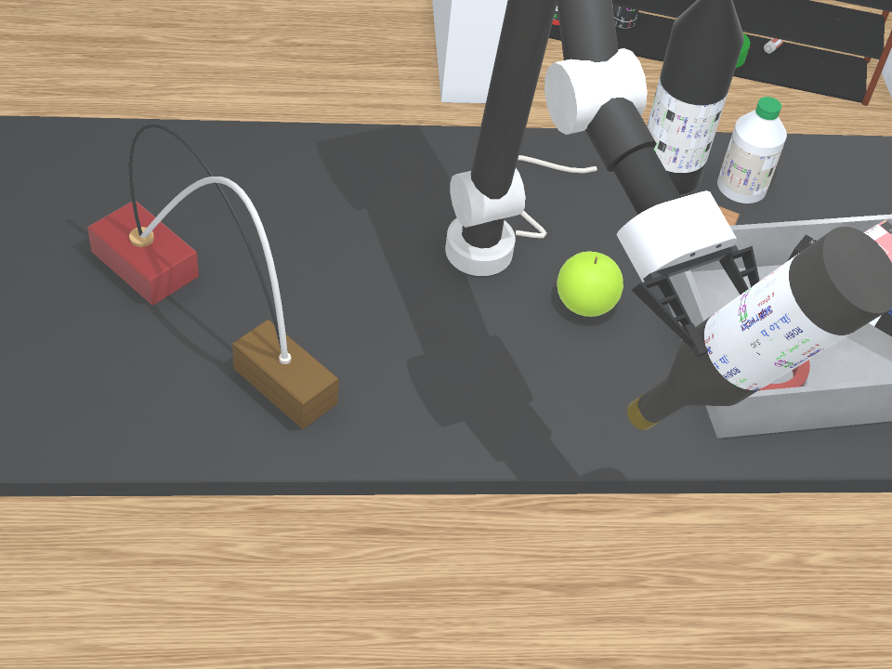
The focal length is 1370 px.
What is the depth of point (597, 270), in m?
1.62
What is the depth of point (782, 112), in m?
3.35
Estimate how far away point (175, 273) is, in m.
1.62
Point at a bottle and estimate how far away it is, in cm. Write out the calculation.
Position in the image: (753, 153)
Edges: (737, 200), (772, 97)
Size in the image = √((772 - 737)² + (200 - 97)²) = 109 px
Actual size ≈ 14.8 cm
Depth = focal length × actual size / size in the image = 1370 × 14.8 / 109 = 186.0 cm
